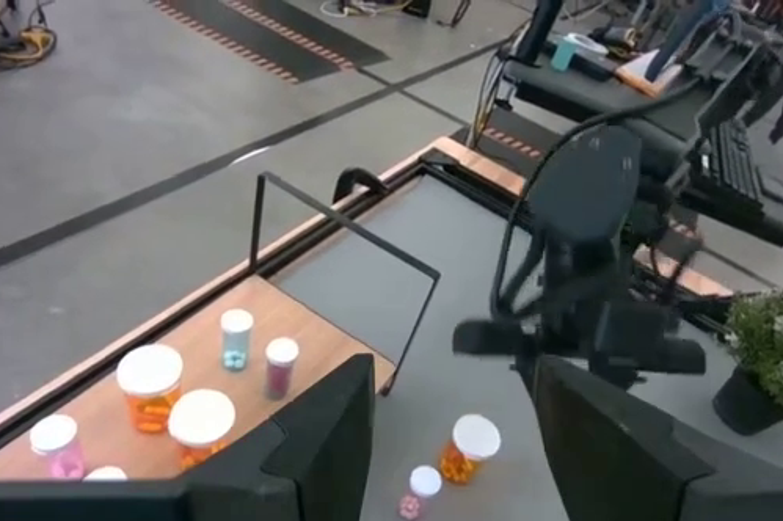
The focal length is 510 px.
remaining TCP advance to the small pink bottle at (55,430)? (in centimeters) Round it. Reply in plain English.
To be level with the small pink bottle at (55,430), the gripper must still advance 19 cm.

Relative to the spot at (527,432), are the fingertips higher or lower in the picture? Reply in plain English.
The fingertips are higher in the picture.

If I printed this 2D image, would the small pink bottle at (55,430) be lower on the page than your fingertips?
Yes.

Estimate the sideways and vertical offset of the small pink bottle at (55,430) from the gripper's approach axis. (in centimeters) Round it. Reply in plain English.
The sideways and vertical offset from the gripper's axis to the small pink bottle at (55,430) is 25 cm to the left and 15 cm down.

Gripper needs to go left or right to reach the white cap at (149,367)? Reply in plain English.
The lateral correction needed for the white cap at (149,367) is to the left.

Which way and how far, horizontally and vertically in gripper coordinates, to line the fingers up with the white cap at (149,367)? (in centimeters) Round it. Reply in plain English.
To line the gripper up with the white cap at (149,367) in its own frame, it should move 20 cm to the left and 13 cm down.

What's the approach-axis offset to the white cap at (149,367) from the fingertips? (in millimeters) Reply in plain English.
The forward offset of the white cap at (149,367) from the gripper's fingertips along the gripper's axis is 234 mm.

